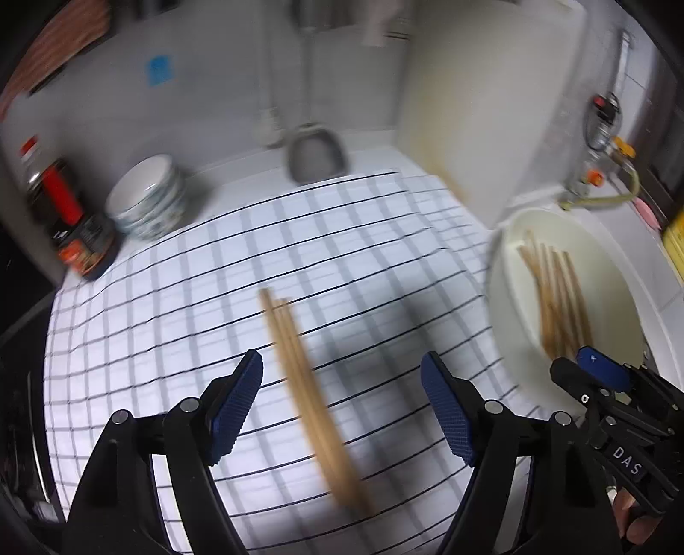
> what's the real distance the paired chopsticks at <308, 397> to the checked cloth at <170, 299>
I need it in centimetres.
20.4
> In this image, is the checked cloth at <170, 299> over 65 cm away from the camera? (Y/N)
N
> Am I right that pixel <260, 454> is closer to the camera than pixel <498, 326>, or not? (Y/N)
Y
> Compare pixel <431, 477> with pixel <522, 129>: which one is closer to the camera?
pixel <431, 477>
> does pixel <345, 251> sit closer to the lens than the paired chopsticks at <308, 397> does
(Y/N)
N
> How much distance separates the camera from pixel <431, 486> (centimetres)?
17.7
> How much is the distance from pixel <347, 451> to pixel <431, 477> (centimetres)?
8.4
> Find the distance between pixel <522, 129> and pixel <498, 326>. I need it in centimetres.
25.3
